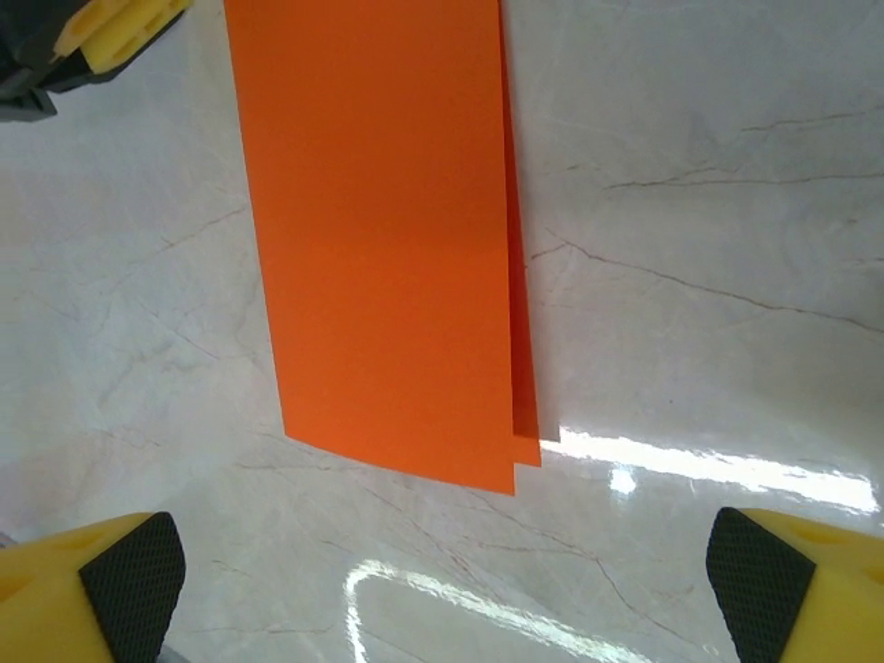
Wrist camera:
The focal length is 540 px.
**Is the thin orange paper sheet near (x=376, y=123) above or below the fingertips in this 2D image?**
above

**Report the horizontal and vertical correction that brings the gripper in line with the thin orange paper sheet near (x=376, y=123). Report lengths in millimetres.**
left 18, then up 58

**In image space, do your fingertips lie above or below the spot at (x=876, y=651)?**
above

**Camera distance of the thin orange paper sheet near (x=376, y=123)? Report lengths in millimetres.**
150

